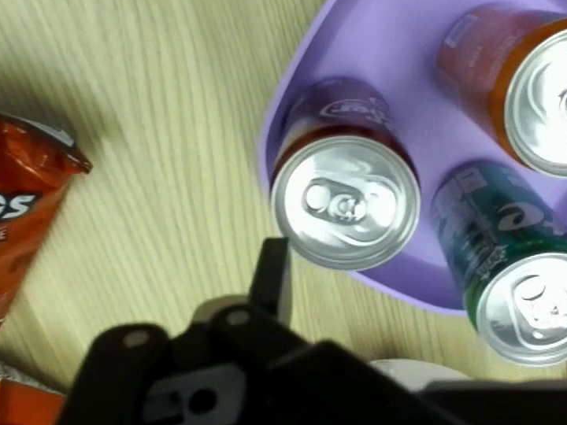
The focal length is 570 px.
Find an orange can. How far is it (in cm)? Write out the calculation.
Position in the image: (554, 78)
Edges: (531, 167), (560, 12)
Span in pixels = √((560 − 531)² + (167 − 12)²) = 158 px
Actual span ≈ 5.2 cm
Depth = focal length × actual span ÷ span in pixels = 570 × 5.2 ÷ 158 = 18.8 cm
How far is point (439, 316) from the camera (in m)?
0.358
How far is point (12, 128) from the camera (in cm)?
26.4
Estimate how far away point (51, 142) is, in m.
0.273
